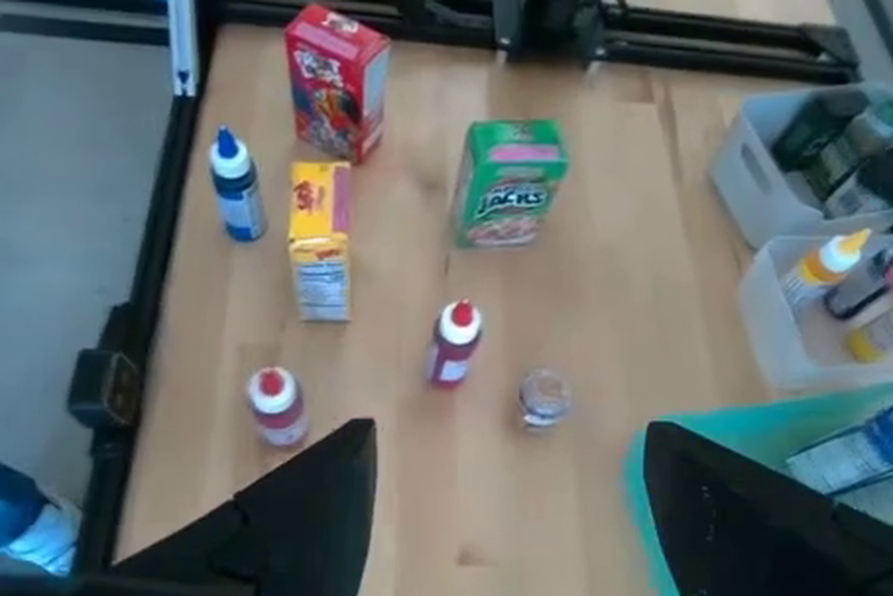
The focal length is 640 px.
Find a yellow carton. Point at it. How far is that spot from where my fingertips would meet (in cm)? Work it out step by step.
Where the fingertips would meet: pixel (518, 449), depth ≈ 10.9 cm
Yellow carton: pixel (317, 178), depth ≈ 44.3 cm
Ahead = object depth − fingertip depth = 44.3 − 10.9 = 33.4 cm
Right of the fingertips ≈ -10.7 cm
Down from the fingertips ≈ -13.1 cm
Distance = √(ahead² + right² + down²) = √(33.4² + (-10.7)² + (-13.1)²) = 37.4 cm
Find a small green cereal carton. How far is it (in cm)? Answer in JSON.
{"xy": [514, 164], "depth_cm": 48.6}
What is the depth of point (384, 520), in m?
0.47
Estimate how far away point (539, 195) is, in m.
0.53
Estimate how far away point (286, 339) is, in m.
0.53
